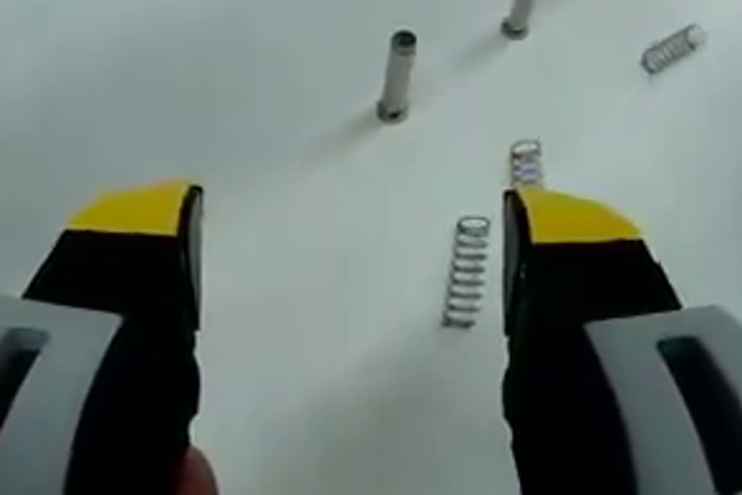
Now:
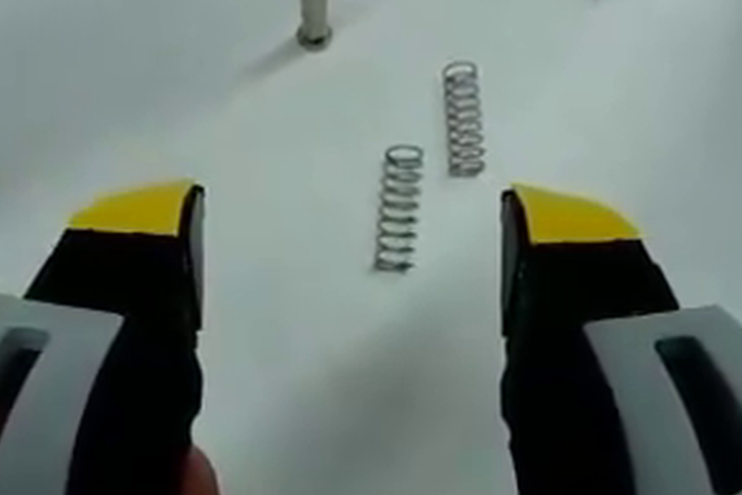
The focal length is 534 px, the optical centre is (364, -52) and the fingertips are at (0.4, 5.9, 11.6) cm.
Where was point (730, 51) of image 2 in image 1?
out of view
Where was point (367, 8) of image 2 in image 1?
[440, 85]
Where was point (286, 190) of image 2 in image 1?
[360, 254]
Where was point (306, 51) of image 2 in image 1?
[383, 124]
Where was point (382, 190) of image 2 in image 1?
[452, 257]
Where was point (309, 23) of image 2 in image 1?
[388, 99]
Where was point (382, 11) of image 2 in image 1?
[455, 88]
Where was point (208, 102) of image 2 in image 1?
[285, 169]
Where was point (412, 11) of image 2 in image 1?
[483, 89]
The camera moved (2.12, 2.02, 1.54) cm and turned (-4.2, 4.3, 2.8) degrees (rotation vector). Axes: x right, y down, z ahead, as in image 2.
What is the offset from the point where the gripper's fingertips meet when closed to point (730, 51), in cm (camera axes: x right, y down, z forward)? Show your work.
In image 1: out of view, so can't triangulate
Depth ≈ 25.4 cm
Right of the camera ≈ 21.3 cm
Down from the camera ≈ 6.0 cm
Offset = (right, down, depth) - fingertips = (21.3, 6.0, 25.4) - (0.4, 5.9, 11.6) = (20.9, 0.1, 13.8) cm
Between the fingers? no
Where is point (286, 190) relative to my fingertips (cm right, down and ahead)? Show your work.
In image 1: (360, 254)
Lens distortion: too large to triangulate
Depth ≈ 19.7 cm
Right of the camera ≈ -3.1 cm
Down from the camera ≈ 9.7 cm
Offset = (right, down, depth) - fingertips = (-3.1, 9.7, 19.7) - (0.4, 5.9, 11.6) = (-3.5, 3.8, 8.1) cm
Between the fingers? no
